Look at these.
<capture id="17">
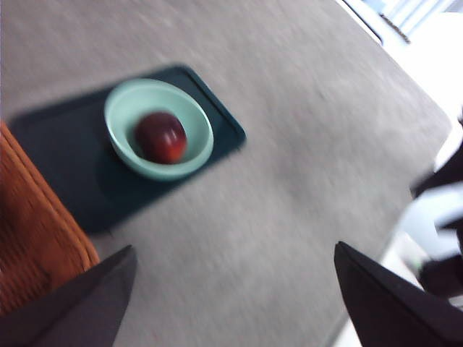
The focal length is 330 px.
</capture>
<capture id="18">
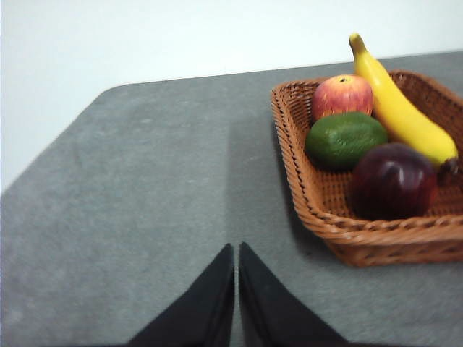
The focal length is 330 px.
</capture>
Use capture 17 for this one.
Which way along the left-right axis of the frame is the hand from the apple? right
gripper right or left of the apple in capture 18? left
